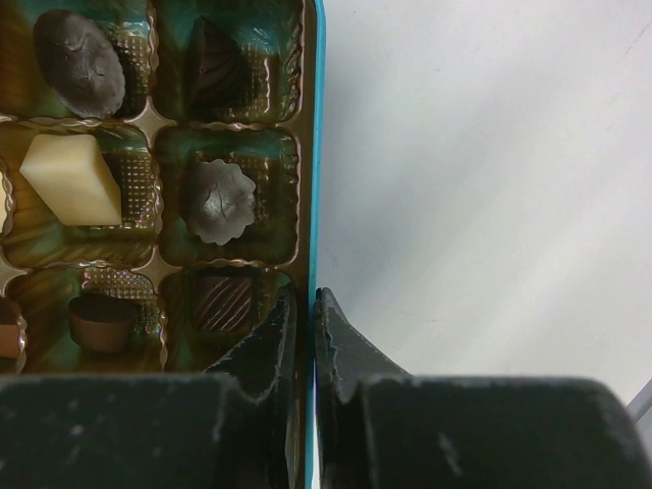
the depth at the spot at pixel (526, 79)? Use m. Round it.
0.22m
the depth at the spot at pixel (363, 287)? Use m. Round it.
0.21m
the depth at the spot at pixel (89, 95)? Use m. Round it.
0.13m
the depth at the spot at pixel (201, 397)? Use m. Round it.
0.03m
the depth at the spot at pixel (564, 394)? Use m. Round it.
0.03m
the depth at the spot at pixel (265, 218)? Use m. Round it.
0.15m
